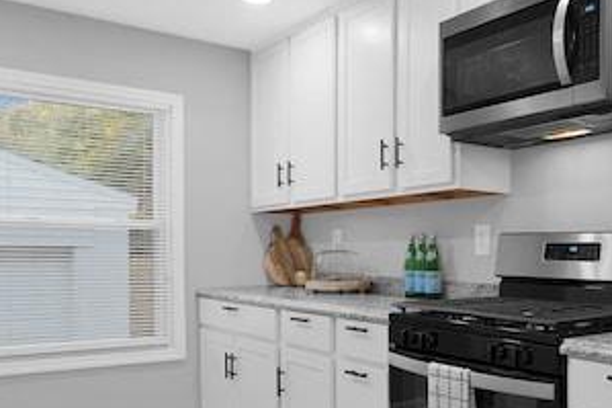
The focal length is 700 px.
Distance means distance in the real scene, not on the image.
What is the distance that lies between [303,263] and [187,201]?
74 cm

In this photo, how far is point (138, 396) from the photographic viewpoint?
3.86 meters

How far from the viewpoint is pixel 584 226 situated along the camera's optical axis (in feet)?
8.09

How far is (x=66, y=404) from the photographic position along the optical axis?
12.1ft

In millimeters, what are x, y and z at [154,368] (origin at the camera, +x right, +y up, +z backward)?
(-803, -895, -3928)

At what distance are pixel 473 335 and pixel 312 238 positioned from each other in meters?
2.21

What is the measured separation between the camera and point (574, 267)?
7.86 ft

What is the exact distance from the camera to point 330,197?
3449 mm

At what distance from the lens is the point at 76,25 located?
3847mm

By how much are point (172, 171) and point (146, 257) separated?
0.49 meters

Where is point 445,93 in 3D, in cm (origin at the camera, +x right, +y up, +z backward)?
(52, 41, -261)

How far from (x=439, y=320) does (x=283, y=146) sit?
189 cm

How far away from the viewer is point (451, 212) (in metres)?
3.14

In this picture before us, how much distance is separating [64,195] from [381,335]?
6.63 feet

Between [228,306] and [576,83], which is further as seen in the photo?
[228,306]

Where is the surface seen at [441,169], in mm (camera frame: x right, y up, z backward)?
(538, 137, -2748)

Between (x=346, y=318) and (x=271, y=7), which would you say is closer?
(x=346, y=318)

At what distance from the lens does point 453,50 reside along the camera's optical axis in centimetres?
259

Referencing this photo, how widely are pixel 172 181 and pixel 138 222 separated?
0.29 m

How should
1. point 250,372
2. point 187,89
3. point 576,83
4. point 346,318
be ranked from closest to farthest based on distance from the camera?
point 576,83 < point 346,318 < point 250,372 < point 187,89

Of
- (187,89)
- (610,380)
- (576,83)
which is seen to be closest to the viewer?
(610,380)

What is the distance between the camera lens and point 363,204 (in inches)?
141

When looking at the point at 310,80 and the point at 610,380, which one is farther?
the point at 310,80
